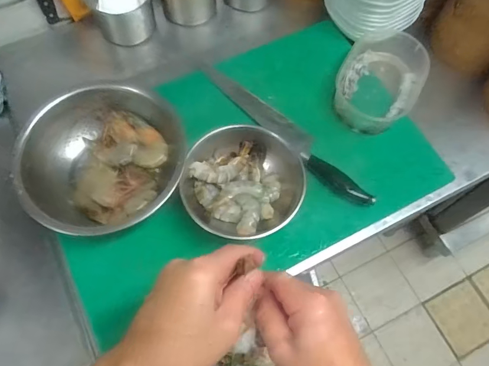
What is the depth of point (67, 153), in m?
0.551
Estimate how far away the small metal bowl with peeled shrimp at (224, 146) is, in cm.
59.0
